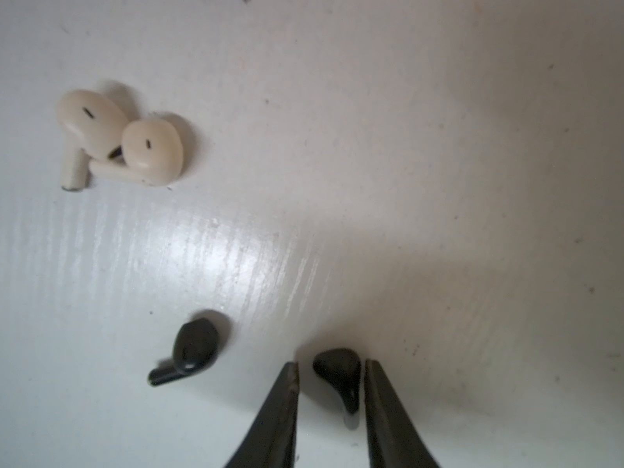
* **estimated depth of the black earbud seen at (339, 373):** 4 inches
* **the point at (263, 366) camera depth:** 4 inches
* **distance from camera to the point at (366, 395):** 3 inches
